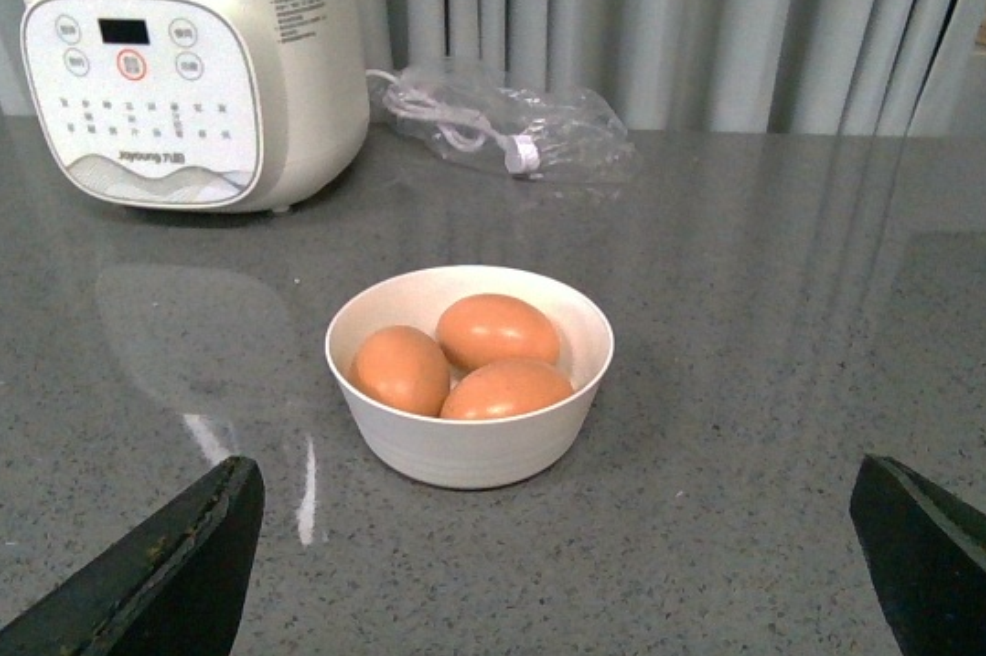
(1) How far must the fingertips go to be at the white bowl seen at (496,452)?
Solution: 17.2 cm
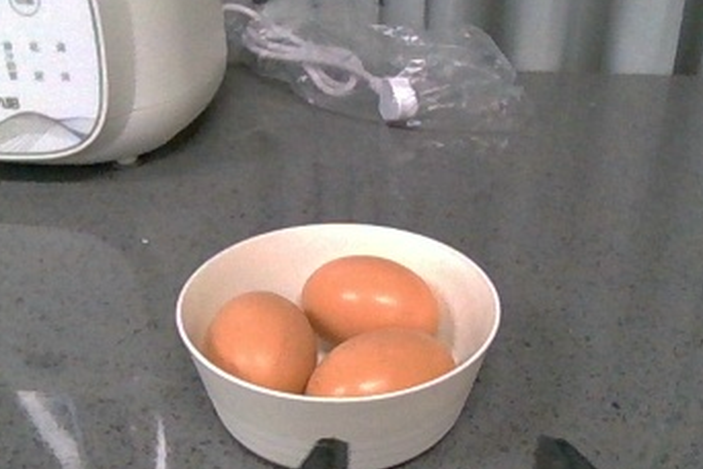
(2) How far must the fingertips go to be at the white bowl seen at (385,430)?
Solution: 17.3 cm
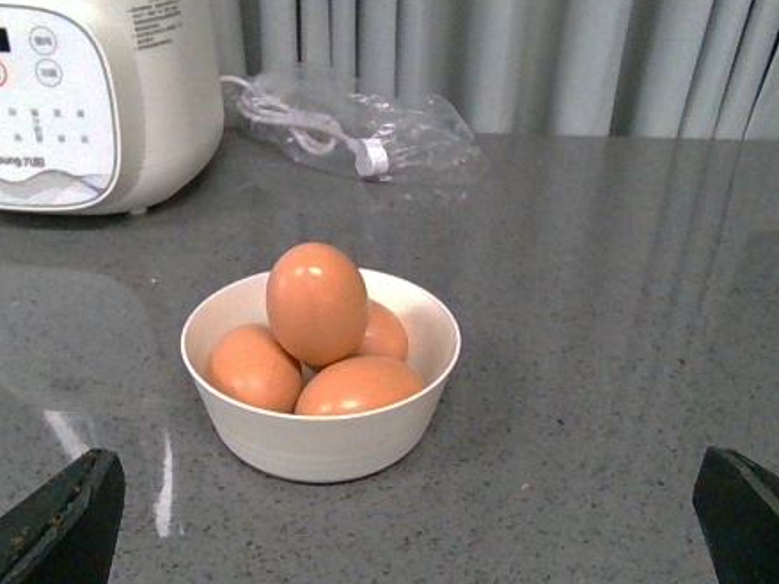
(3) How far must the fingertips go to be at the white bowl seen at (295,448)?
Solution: 17.5 cm
